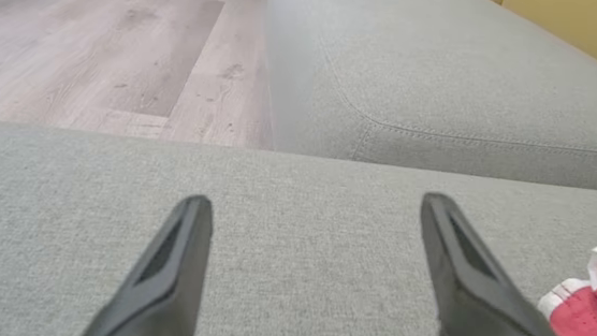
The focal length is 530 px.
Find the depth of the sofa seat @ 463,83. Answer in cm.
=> 63.2
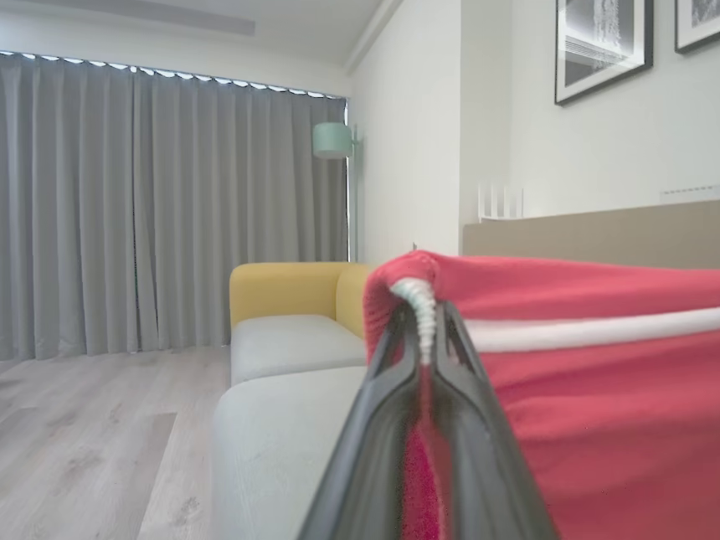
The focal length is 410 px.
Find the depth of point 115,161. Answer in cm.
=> 310.5
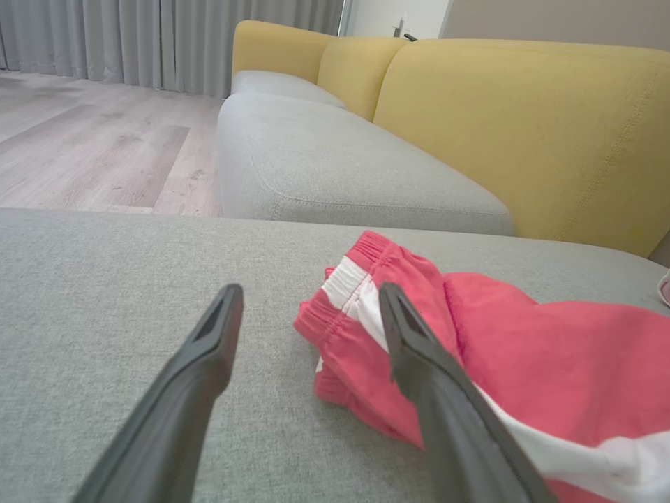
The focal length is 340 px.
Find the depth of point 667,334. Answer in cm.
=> 17.7
